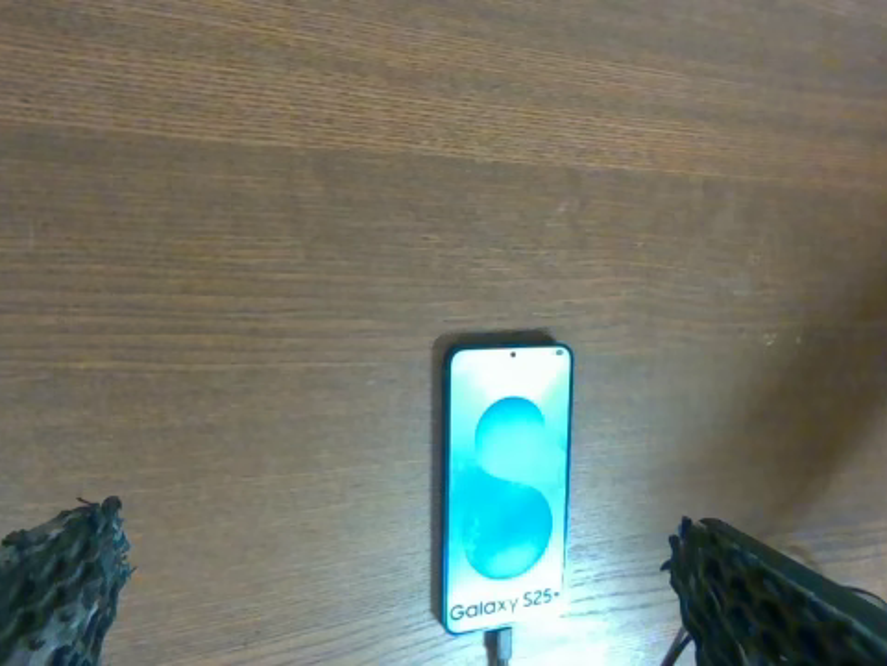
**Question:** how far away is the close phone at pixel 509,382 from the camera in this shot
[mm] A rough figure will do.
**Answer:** 321 millimeters

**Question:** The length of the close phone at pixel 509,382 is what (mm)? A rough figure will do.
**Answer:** 156 millimeters

